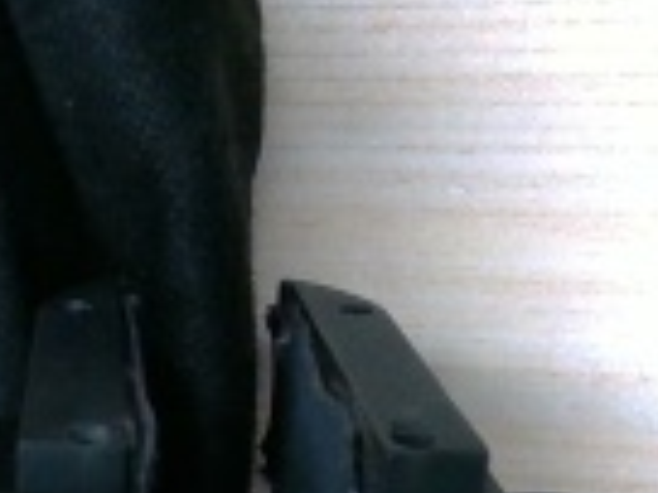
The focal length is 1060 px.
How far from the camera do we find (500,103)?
0.14 m

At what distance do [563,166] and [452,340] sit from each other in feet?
0.09

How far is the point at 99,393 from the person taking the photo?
0.251 feet

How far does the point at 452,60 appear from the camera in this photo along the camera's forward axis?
0.14 meters

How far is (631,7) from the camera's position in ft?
0.43

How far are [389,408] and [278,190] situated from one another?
62 mm

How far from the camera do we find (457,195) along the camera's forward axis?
13.9 cm

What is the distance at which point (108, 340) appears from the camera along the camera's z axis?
8.4cm

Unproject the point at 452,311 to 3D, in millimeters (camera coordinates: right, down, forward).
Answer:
(15, 9, 142)

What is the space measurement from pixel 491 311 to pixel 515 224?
1.2cm

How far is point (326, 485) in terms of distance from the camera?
85 mm

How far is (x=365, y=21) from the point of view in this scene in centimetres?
13.4

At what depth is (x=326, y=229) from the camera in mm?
141

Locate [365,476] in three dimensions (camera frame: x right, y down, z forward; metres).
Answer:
(0.002, 0.017, 0.078)

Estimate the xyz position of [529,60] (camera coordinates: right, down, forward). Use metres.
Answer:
(0.023, -0.022, 0.134)
